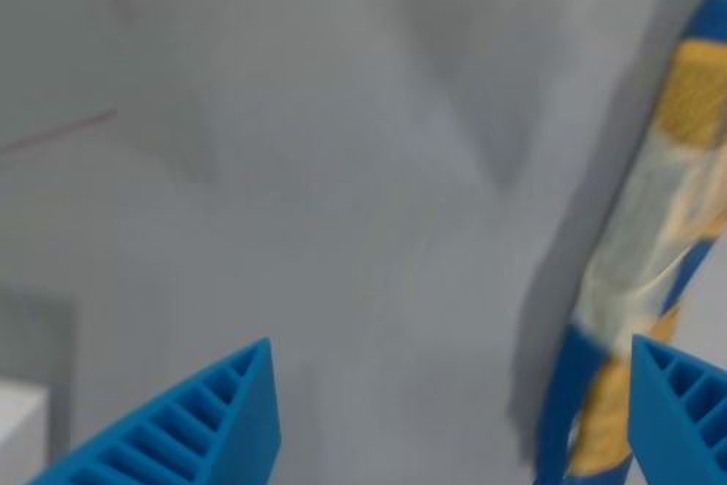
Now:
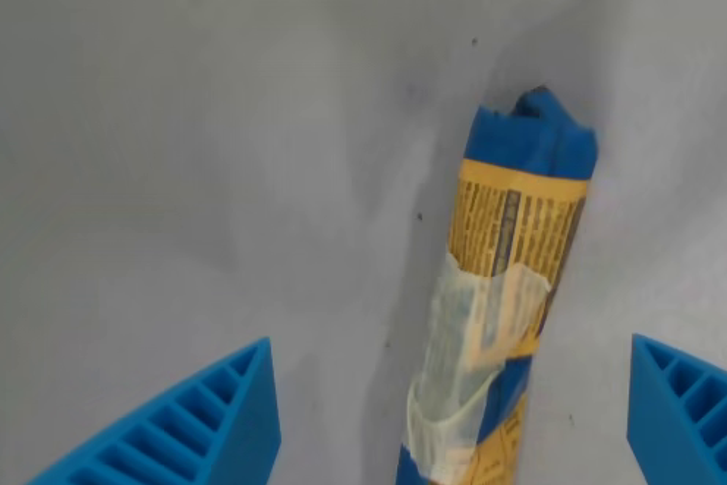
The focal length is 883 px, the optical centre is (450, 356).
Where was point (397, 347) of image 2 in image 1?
[571, 230]
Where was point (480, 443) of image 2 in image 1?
[659, 318]
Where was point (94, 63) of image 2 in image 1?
out of view
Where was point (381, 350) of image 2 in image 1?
[555, 232]
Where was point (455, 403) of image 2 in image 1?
[648, 275]
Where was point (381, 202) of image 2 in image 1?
[583, 83]
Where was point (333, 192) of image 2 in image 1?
[539, 68]
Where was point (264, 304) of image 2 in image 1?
[452, 173]
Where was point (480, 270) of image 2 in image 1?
[701, 143]
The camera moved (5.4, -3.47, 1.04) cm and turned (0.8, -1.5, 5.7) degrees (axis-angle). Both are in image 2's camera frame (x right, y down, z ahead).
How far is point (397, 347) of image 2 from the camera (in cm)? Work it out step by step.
In image 1: (571, 230)
Lens distortion: small
Corrected for the turn = (571, 230) rotated by (-0.8, 1.5, -5.7) degrees = (582, 230)
Parallax in x = 582 - 397 = 185 px
Pixels from centre = 582 - 450 = 132 px
Depth = (focal length * move right - pixels from centre * move ahead) / parallax = (883 * 5.4 - 132 * 1.04) / 185 = (4768.2 - 137.28) / 185 = 4630.92 / 185 = 25.0 cm
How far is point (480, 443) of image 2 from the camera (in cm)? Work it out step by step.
In image 1: (659, 318)
Lens distortion: small
Corrected for the turn = (659, 318) rotated by (-0.8, 1.5, -5.7) degrees = (679, 308)
Parallax in x = 679 - 480 = 199 px
Pixels from centre = 679 - 450 = 229 px
Depth = (focal length * move right - pixels from centre * move ahead) / parallax = (883 * 5.4 - 229 * 1.04) / 199 = (4768.2 - 238.16) / 199 = 4530.04 / 199 = 22.8 cm
